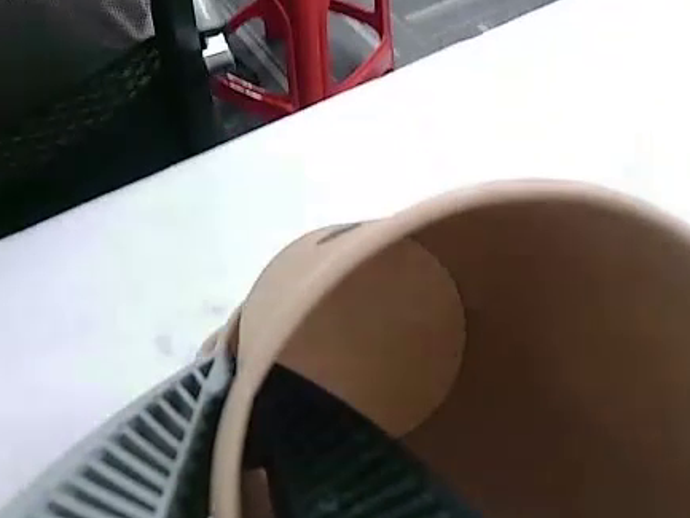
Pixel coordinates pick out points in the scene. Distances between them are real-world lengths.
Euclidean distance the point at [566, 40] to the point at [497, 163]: 12.3 cm
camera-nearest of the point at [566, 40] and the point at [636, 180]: the point at [636, 180]
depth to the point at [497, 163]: 46.2 cm
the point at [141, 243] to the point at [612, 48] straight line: 34.6 cm
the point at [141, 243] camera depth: 44.8 cm
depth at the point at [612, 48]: 50.9 cm
